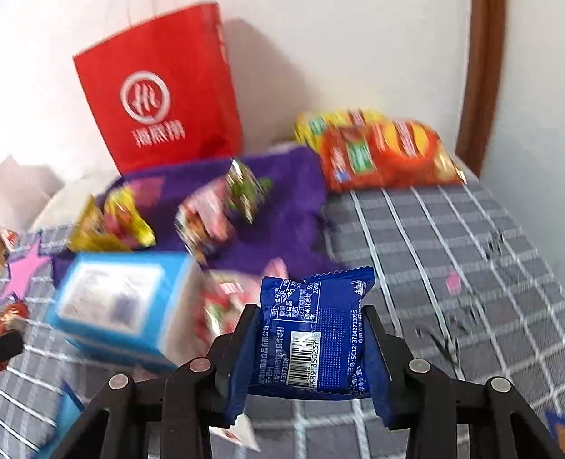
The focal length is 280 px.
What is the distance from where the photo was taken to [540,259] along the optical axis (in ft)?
0.714

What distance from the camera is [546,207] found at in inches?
12.15

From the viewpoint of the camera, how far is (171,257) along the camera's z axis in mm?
220

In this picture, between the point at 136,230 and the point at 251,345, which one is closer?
the point at 251,345

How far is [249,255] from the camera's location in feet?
0.939

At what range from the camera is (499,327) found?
0.582 ft

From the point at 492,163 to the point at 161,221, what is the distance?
619 millimetres

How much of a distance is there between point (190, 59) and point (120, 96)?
0.422 feet

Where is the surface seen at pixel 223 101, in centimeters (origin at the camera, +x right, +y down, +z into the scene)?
(-9.2, -19.4, 38.6)

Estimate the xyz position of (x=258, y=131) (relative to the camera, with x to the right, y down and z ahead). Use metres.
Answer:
(-0.048, -0.190, 0.520)

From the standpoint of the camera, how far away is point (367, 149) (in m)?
0.341

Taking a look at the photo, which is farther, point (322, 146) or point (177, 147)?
point (177, 147)

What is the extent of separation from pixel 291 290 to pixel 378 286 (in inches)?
5.99

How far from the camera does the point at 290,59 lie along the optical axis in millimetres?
427

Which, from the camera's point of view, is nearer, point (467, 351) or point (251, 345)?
point (251, 345)

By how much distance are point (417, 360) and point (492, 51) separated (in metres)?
0.574

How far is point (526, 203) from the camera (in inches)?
14.22

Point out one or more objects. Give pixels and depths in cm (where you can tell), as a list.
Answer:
- yellow bag (331, 123)
- blue snack packet (311, 336): 10.1 cm
- orange snack bag (387, 155): 33.5 cm
